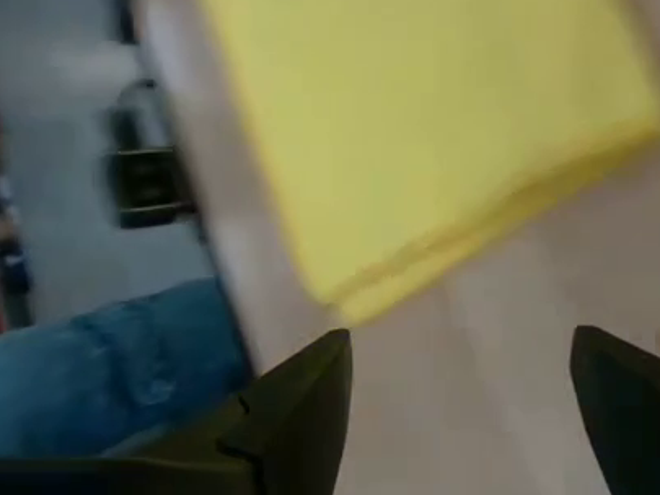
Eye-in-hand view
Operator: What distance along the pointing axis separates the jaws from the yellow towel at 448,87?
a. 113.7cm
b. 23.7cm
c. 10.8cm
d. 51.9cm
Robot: c
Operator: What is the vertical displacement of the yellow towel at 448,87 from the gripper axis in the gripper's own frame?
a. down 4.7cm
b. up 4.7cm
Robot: b
